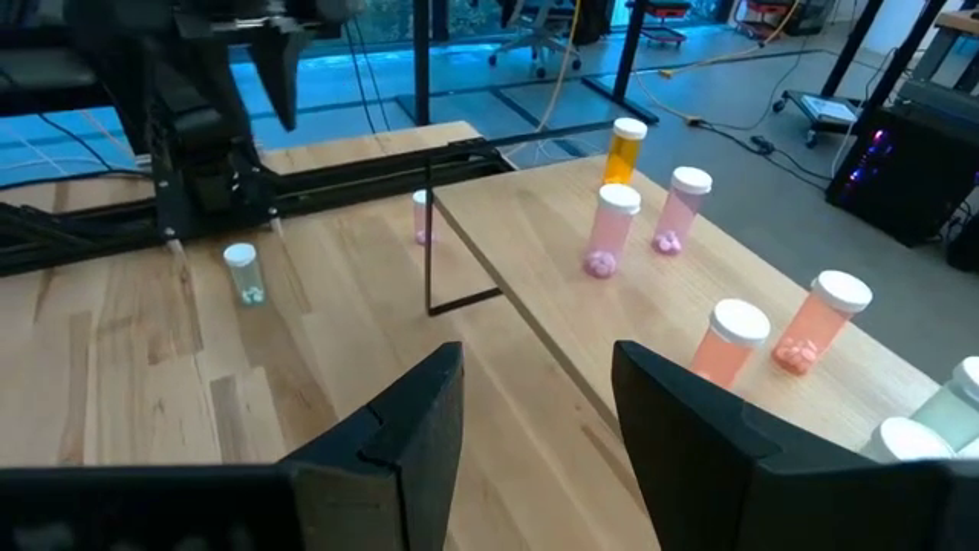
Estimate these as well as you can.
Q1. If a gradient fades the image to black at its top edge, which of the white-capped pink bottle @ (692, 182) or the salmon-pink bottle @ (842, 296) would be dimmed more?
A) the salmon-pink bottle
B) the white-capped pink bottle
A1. B)

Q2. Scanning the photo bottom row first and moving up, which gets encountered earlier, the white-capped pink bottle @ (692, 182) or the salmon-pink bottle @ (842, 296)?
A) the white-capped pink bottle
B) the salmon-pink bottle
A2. B)

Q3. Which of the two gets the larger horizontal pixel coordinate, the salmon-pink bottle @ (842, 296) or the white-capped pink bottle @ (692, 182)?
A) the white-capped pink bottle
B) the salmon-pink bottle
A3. B)

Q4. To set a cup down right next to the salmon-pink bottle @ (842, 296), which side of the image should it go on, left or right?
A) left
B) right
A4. B)

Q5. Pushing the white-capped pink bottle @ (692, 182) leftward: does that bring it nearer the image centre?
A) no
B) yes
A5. B)

